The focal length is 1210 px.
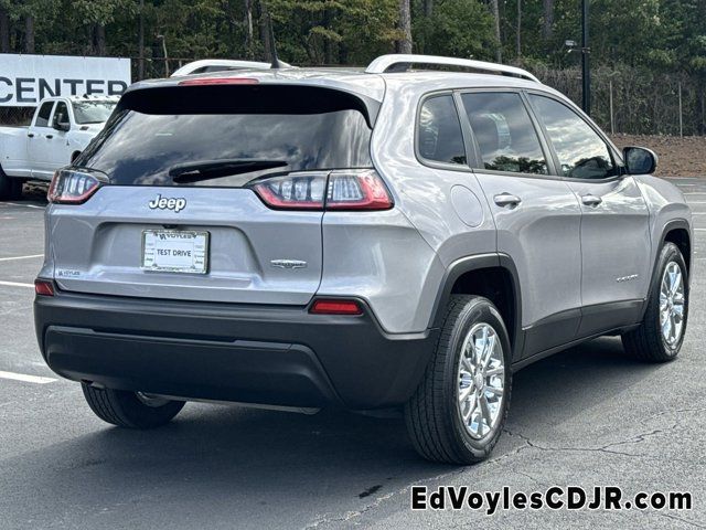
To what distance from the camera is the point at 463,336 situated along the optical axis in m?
5.20

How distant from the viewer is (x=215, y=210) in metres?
4.88

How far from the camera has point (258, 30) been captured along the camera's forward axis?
175 feet

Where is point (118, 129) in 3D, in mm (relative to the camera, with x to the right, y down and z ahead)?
(-1046, -603, 5387)

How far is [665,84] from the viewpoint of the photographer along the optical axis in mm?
41781

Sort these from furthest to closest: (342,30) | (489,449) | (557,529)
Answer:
(342,30) → (489,449) → (557,529)

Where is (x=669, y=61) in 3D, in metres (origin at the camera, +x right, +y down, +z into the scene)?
(12.93, -8.33, 49.41)

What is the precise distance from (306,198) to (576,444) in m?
1.87

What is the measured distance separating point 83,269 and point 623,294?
318 cm

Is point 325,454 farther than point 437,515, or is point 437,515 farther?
point 325,454

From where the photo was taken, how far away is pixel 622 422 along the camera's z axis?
6.07 meters

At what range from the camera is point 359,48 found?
4781cm

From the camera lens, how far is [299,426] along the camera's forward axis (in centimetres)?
611

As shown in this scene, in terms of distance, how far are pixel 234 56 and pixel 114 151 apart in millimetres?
45072

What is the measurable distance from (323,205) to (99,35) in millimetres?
47402

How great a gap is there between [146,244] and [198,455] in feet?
3.80

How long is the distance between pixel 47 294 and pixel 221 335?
3.18ft

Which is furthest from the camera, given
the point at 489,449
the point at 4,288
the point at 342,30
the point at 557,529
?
the point at 342,30

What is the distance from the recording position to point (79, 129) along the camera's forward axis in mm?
20906

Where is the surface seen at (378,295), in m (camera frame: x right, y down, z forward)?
(0.10, 0.12, 4.77)

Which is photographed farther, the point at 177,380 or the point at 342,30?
the point at 342,30

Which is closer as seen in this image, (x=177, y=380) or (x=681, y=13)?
(x=177, y=380)

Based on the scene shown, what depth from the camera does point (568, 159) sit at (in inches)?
256
